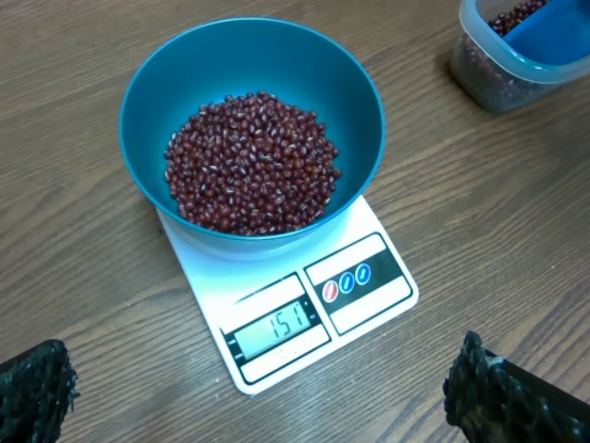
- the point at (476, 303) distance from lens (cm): 32.6
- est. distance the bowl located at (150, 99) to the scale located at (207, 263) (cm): 12.3
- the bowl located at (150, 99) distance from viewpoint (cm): 26.9
